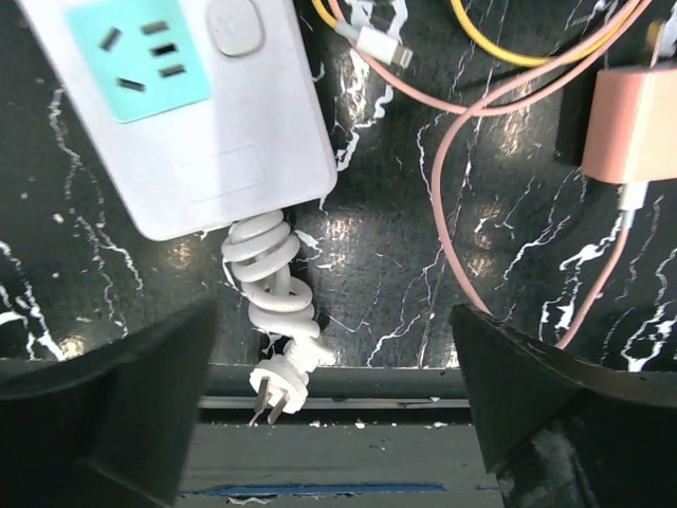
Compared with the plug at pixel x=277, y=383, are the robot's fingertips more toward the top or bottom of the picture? top
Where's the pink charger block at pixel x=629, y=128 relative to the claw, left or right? right
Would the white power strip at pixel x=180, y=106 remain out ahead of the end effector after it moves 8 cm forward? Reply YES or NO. NO
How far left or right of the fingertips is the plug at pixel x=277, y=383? 2.9 cm left
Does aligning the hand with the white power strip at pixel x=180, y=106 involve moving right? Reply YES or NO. NO
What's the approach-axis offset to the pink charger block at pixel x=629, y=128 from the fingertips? around 5.9 cm
